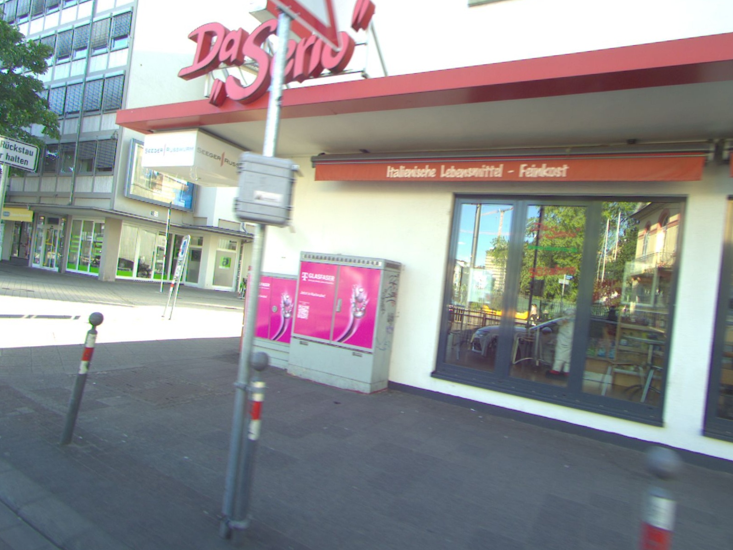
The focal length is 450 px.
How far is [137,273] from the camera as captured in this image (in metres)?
24.3

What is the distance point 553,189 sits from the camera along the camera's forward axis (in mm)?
5407

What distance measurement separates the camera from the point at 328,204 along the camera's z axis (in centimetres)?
709

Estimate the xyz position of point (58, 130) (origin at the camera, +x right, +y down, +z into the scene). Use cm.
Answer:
(-1708, -770, 2635)

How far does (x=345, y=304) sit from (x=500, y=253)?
419 inches

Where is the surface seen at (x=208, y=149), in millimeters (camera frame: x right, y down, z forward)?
(-2334, -1791, 6925)

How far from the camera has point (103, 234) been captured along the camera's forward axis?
75.3ft

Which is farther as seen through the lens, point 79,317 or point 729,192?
point 79,317

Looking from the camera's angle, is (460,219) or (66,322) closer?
(460,219)

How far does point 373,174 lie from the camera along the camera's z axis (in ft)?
20.6

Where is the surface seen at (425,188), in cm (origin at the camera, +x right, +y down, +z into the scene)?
(82, -115, 626)

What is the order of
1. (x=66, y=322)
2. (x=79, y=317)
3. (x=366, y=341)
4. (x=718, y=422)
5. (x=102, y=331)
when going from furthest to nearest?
(x=79, y=317) > (x=66, y=322) > (x=102, y=331) > (x=366, y=341) > (x=718, y=422)

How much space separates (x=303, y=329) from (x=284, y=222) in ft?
14.0

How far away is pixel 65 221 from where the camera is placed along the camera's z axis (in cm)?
2471

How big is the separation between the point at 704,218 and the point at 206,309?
16.4m

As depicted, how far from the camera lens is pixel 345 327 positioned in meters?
6.15

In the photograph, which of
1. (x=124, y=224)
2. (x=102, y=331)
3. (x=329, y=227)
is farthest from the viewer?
(x=124, y=224)

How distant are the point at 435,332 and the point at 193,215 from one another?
2370 cm

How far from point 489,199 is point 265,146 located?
4000 millimetres

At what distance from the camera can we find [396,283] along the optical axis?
20.7 ft

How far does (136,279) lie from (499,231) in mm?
18910

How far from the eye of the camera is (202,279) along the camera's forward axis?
25879 mm

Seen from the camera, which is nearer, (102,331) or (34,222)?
(102,331)
